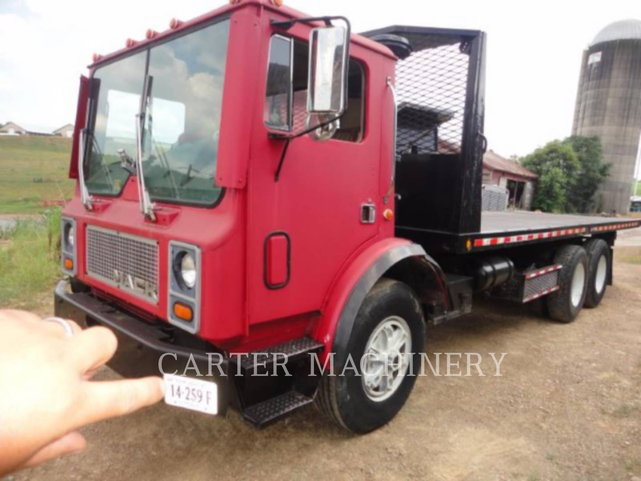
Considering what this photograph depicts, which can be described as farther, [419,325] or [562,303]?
[562,303]

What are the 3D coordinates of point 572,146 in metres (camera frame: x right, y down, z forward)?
(15.64, -5.84, 28.70)

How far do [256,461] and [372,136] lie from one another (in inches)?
79.7

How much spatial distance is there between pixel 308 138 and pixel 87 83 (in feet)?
6.34

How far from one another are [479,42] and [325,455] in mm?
2937

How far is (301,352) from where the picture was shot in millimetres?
2432

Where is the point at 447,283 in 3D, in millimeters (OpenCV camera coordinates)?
(962, 328, 3502)

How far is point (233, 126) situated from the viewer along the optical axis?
213 cm

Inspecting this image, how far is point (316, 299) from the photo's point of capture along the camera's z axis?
261cm

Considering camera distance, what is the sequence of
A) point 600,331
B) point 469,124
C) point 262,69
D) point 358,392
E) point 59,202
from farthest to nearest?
point 59,202, point 600,331, point 469,124, point 358,392, point 262,69

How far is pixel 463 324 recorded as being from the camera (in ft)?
17.5

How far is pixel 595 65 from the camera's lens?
1264 inches

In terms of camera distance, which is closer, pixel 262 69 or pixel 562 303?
pixel 262 69

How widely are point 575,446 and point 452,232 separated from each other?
5.20 feet

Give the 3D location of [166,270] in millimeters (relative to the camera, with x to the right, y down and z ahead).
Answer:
(-758, 148, 2281)

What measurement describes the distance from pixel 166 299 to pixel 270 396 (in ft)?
2.44

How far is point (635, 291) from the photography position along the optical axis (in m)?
7.39

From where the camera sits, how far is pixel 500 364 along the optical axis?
4145 millimetres

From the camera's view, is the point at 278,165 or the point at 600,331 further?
the point at 600,331

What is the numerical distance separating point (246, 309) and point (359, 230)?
93 cm

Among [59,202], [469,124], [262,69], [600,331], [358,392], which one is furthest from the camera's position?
[59,202]

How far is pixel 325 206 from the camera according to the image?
259cm

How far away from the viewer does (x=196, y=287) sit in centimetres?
209
